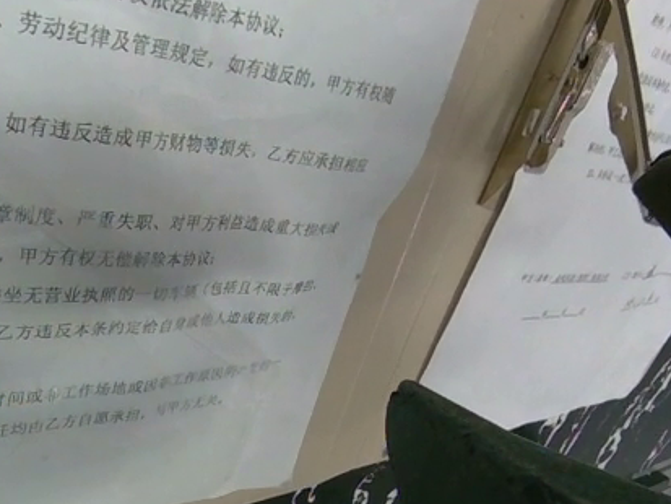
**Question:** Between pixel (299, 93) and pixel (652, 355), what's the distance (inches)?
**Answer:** approx. 12.9 inches

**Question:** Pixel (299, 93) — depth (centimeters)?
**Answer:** approx. 16.1 centimeters

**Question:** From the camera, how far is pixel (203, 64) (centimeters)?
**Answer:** approx. 14.1 centimeters

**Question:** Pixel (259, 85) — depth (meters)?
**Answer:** approx. 0.153 meters

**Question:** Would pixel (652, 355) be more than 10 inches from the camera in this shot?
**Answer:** yes

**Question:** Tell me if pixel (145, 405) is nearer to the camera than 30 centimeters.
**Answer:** yes

